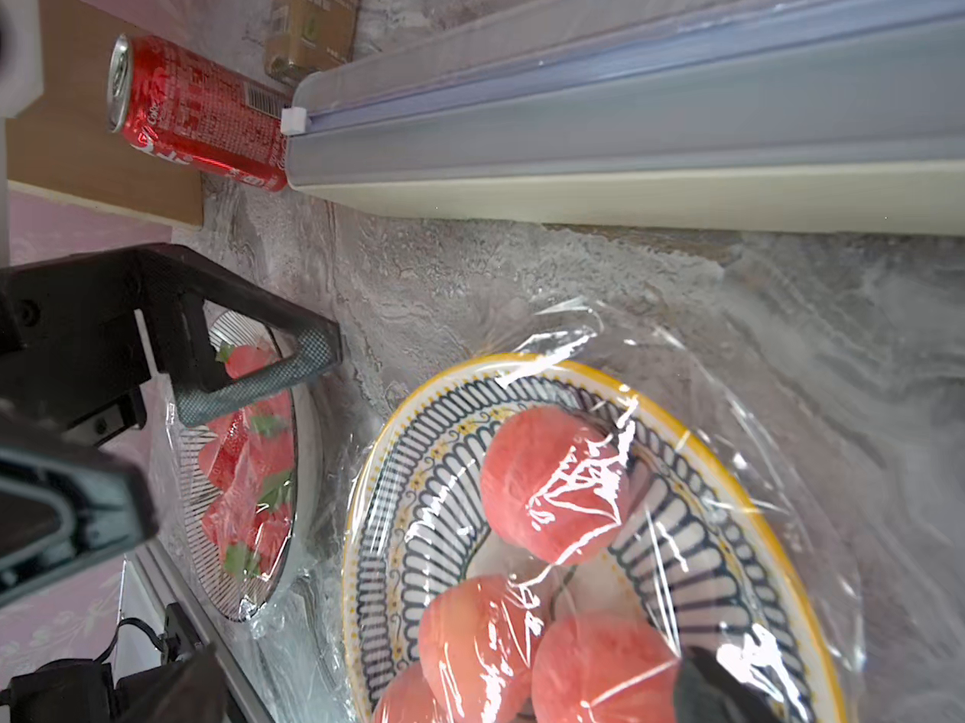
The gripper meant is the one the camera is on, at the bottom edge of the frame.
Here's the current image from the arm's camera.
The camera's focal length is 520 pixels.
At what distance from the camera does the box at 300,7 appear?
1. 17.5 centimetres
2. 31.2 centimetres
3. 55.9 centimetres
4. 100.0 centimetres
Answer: 2
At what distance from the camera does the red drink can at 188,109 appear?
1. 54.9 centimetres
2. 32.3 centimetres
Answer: 2
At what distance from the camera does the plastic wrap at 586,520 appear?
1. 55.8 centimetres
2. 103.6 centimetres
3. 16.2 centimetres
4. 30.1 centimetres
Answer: 3
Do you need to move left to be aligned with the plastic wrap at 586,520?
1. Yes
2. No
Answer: 2
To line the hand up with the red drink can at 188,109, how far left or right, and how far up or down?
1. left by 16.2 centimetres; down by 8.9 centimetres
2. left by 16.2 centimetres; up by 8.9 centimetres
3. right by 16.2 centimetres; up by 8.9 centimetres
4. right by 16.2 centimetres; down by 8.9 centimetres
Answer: 2
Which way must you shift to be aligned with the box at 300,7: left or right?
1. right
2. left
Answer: 2
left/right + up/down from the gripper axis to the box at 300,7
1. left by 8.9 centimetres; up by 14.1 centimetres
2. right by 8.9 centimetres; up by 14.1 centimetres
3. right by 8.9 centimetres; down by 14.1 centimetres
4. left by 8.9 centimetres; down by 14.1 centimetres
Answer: 1
